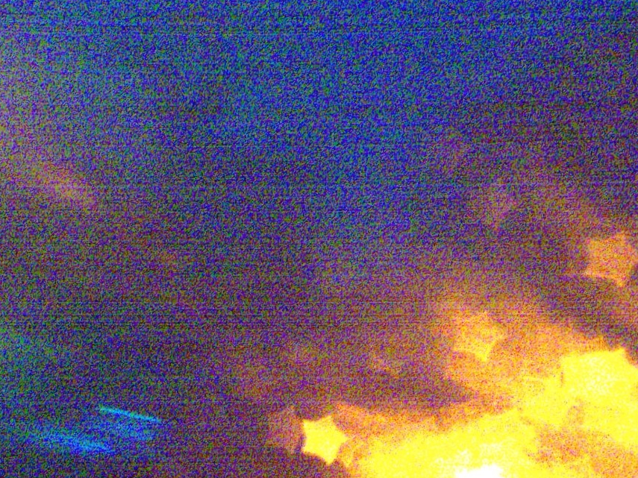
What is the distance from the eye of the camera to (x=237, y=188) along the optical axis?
33.3m

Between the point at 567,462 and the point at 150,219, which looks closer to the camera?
the point at 567,462

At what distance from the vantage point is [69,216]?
117ft

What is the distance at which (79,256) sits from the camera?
35.0 meters

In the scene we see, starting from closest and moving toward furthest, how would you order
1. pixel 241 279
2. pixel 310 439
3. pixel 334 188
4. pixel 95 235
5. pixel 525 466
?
pixel 525 466, pixel 310 439, pixel 241 279, pixel 334 188, pixel 95 235

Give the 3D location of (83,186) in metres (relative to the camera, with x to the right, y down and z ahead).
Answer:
(-12.08, -2.64, 36.96)

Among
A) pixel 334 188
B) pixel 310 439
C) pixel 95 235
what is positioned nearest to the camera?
pixel 310 439

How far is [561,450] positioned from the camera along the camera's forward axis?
199 centimetres

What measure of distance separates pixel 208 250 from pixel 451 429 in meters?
27.5

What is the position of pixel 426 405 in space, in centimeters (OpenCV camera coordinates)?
(30, 45, 211)

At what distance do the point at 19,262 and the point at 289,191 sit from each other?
14.1m

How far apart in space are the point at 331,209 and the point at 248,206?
15.1 ft

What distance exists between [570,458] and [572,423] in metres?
0.09

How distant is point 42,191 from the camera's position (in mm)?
43426

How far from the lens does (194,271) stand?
34.6m

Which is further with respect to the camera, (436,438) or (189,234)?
(189,234)

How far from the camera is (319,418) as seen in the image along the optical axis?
3629 mm

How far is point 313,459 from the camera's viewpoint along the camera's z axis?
11.6 feet

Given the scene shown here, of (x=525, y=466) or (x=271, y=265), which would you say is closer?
(x=525, y=466)

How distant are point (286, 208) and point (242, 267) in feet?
9.80

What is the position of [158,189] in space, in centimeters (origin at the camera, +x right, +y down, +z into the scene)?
(-769, -233, 3502)

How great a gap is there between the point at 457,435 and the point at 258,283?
29547 mm

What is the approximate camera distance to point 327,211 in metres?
33.3
